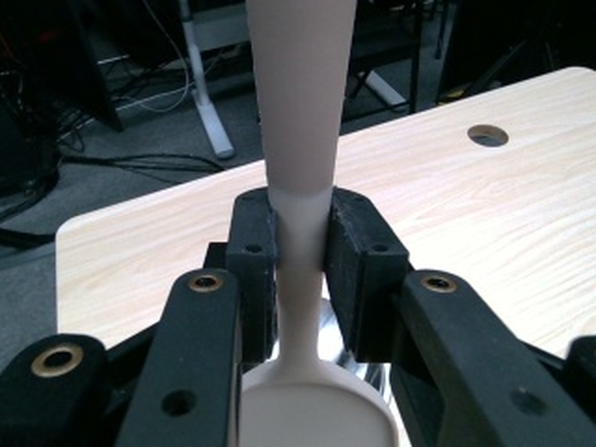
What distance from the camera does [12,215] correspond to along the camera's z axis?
1385 mm

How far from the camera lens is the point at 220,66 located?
2091 millimetres

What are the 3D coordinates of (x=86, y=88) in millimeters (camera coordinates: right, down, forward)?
(-871, -556, 1603)

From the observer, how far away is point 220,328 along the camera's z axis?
6.2cm

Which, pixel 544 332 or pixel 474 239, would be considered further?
pixel 474 239

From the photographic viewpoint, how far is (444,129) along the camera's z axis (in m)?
0.565

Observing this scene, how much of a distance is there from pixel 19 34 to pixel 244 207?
6.782ft

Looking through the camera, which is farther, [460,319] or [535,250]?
[535,250]

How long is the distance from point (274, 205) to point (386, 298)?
3.3 cm

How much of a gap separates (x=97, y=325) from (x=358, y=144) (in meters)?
0.382

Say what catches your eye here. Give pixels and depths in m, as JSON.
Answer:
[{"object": "spatula", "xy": [300, 112], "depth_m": 0.077}]

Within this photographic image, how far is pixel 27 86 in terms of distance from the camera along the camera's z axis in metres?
1.636

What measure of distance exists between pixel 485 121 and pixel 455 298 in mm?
576

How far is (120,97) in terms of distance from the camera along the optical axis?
193.3 centimetres

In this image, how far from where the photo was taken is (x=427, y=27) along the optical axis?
94.78 inches

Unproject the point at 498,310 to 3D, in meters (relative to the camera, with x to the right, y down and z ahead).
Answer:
(0.180, 0.078, 0.377)

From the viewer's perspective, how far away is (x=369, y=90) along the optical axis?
1.909 metres

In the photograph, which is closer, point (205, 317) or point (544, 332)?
point (205, 317)
